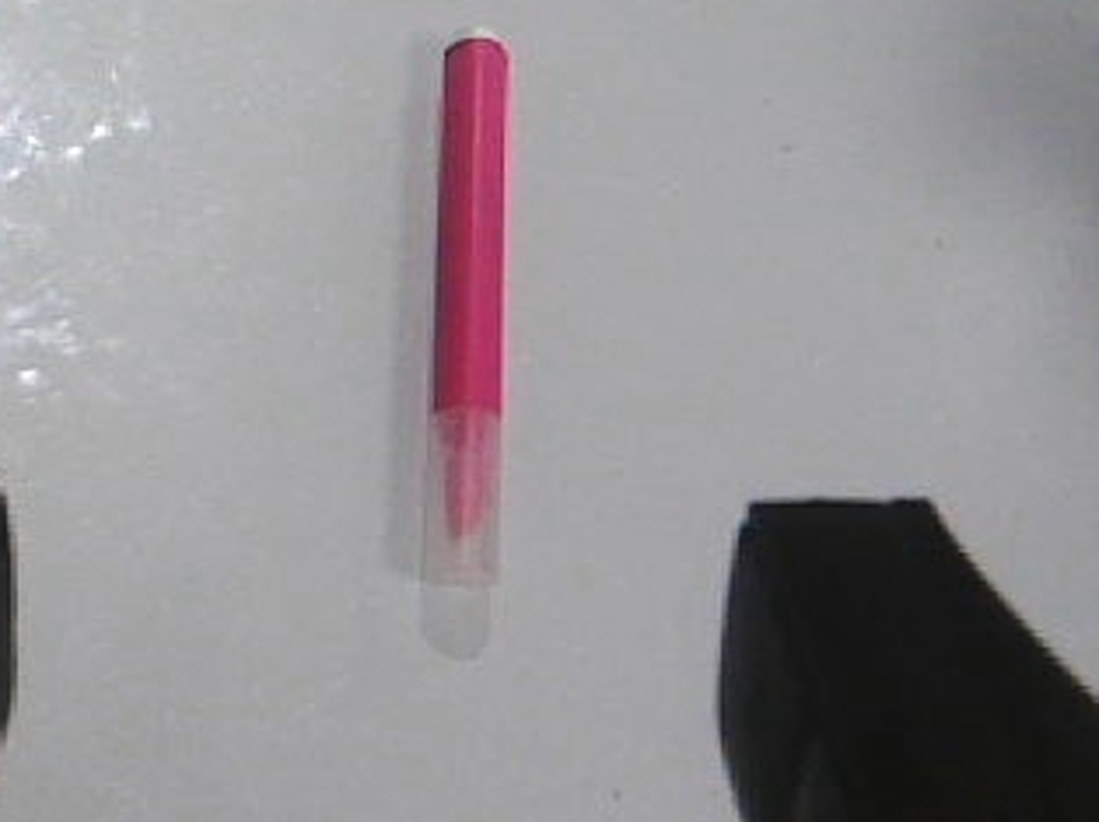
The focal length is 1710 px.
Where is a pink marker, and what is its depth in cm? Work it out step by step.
Location: (474, 134)
Edge pixels: (460, 583), (479, 34)
Size in the image = sqrt((479 - 460)^2 + (583 - 34)^2) = 549 px
True size: about 12.6 cm
Distance = focal length * true size / size in the image = 1710 * 12.6 / 549 = 39.2 cm
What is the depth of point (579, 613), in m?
0.361
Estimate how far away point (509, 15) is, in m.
0.425
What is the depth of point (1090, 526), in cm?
39.8
